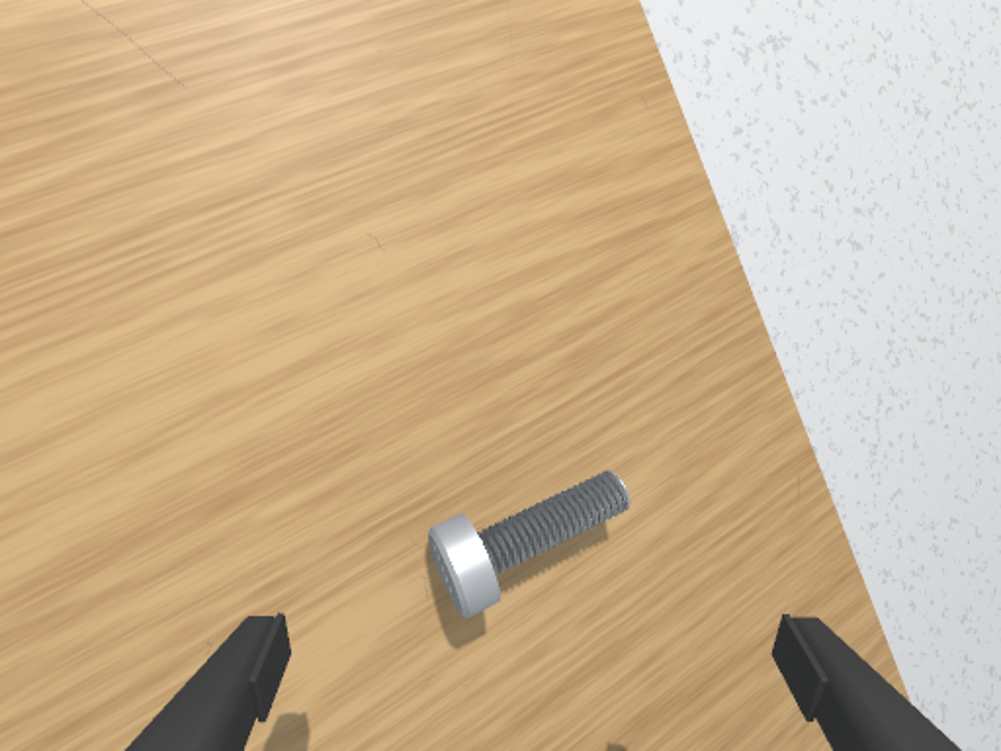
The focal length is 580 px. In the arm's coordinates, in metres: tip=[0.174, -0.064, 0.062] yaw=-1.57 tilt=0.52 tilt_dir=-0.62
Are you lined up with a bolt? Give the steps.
Bolt: pixel (519, 538)
Going straight down, the gripper lands at: (466, 559)
Error right in the picture ≈ 0.020 m
Error up in the picture ≈ 0.003 m
Picture right, in the arm's axes = (cos(yaw), sin(yaw)) = (cos(-1.57), sin(-1.57)) = (0.001, -1.000)
Picture up, in the arm's axes = (-sin(yaw), cos(yaw)) = (1.000, 0.001)
Move = error right * picture right + error up * picture up = 0.020 * (0.001, -1.000) + 0.003 * (1.000, 0.001) = (0.003, -0.020) m
New position = tip + move = (0.174, -0.064) + (0.003, -0.020) = (0.177, -0.084) m
Length of the move = sqrt(0.003^2 + (-0.020)^2) = 0.02022 m
Lined up (within 0.02 m)? 0.02022 >= 0.02, so no
